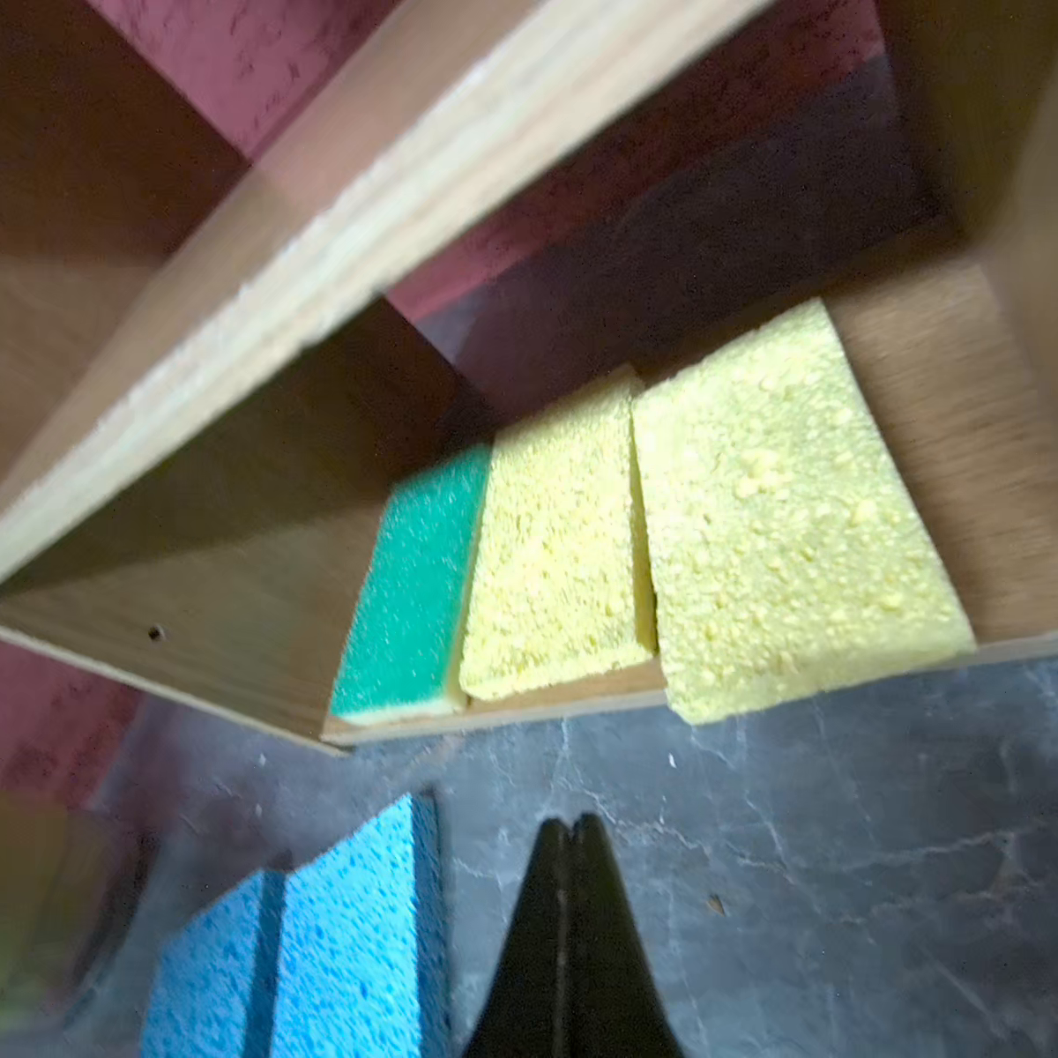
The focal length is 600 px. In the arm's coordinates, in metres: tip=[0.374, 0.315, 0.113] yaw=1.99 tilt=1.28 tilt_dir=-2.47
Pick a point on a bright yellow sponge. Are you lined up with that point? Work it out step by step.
Bright yellow sponge: at (809, 600)
Where the gripper would land, going straight down: (798, 935)
Offset right in the image ≈ 0.035 m
Offset up in the image ≈ 0.062 m
Image right, in the arm's axes = (cos(yaw), sin(yaw)) = (cos(1.99), sin(1.99)) = (-0.407, 0.913)
Image up, in the arm's axes = (-sin(yaw), cos(yaw)) = (-0.913, -0.407)
Move = offset right × image right + offset up × image up = 0.035 × (-0.407, 0.913) + 0.062 × (-0.913, -0.407) = (-0.071, 0.007) m
Goal = tip + move = (0.374, 0.315) + (-0.071, 0.007) = (0.303, 0.322) m
Length of the move = √((-0.071)² + 0.007²) = 0.071 m
Lined up (within 0.02 m)? 0.071 ≥ 0.02, so no
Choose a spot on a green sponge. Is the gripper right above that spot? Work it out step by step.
Green sponge: at (398, 681)
Where the gripper would land, going straight down: (798, 935)
Offset right in the image ≈ -0.121 m
Offset up in the image ≈ 0.087 m
Image right, in the arm's axes = (cos(yaw), sin(yaw)) = (cos(1.99), sin(1.99)) = (-0.407, 0.913)
Image up, in the arm's axes = (-sin(yaw), cos(yaw)) = (-0.913, -0.407)
Move = offset right × image right + offset up × image up = -0.121 × (-0.407, 0.913) + 0.087 × (-0.913, -0.407) = (-0.030, -0.146) m
Goal = tip + move = (0.374, 0.315) + (-0.030, -0.146) = (0.344, 0.169) m
Length of the move = √((-0.030)² + (-0.146)²) = 0.149 m
Lined up (within 0.02 m)? 0.149 ≥ 0.02, so no
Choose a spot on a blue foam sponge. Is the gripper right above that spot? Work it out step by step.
Blue foam sponge: at (309, 967)
Where the gripper would land, going straight down: (798, 935)
Offset right in the image ≈ -0.184 m
Offset up in the image ≈ 0.005 m, after correcting for the viewing angle (in raw pixels, the point is below the landing spot)
Image right, in the arm's axes = (cos(yaw), sin(yaw)) = (cos(1.99), sin(1.99)) = (-0.407, 0.913)
Image up, in the arm's axes = (-sin(yaw), cos(yaw)) = (-0.913, -0.407)
Move = offset right × image right + offset up × image up = -0.184 × (-0.407, 0.913) + 0.005 × (-0.913, -0.407) = (0.070, -0.170) m
Goal = tip + move = (0.374, 0.315) + (0.070, -0.170) = (0.444, 0.145) m
Length of the move = √(0.070² + (-0.170)²) = 0.184 m
Lined up (within 0.02 m)? 0.184 ≥ 0.02, so no
